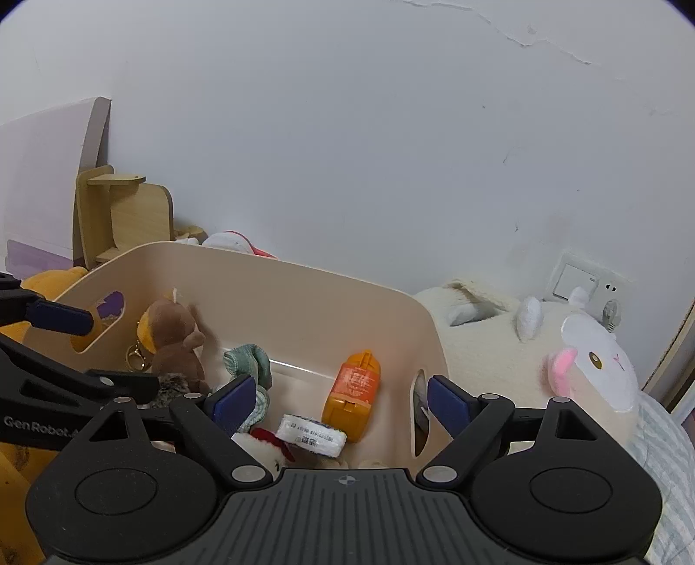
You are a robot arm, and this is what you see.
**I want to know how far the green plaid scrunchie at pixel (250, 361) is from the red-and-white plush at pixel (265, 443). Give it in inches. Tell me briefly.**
About 2.9 inches apart.

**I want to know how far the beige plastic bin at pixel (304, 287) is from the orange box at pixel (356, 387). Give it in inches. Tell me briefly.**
About 4.1 inches apart.

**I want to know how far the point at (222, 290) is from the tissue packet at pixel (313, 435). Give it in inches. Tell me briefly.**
About 7.0 inches apart.

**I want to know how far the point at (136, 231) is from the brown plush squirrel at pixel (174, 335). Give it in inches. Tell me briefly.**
About 11.3 inches apart.

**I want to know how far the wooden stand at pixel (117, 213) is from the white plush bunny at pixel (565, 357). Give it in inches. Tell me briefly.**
About 24.7 inches apart.

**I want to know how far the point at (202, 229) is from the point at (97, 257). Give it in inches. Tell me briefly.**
About 8.5 inches apart.

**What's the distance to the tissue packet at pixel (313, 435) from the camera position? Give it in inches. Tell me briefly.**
Close to 8.4 inches.

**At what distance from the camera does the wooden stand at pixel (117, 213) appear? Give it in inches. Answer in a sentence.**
It's 17.4 inches away.

